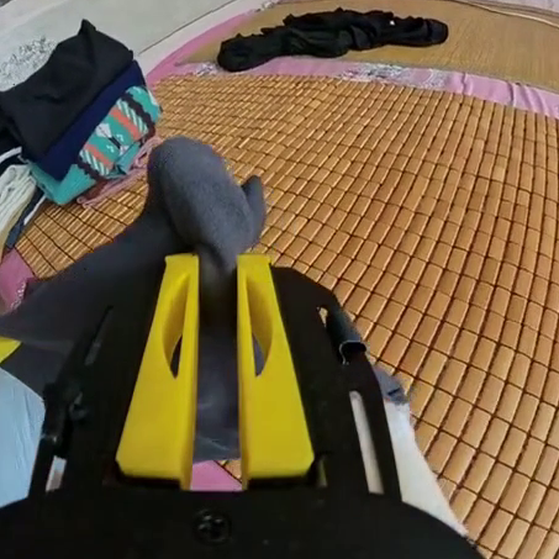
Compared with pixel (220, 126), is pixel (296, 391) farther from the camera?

No.

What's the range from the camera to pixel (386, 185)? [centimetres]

About 58.2 centimetres.

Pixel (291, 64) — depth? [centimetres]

About 97.8 centimetres.

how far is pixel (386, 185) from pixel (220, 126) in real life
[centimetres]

About 47.1 centimetres.

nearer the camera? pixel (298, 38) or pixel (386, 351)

Pixel (386, 351).

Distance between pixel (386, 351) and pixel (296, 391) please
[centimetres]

About 37.3 centimetres.

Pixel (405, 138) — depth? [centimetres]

About 64.7 centimetres.

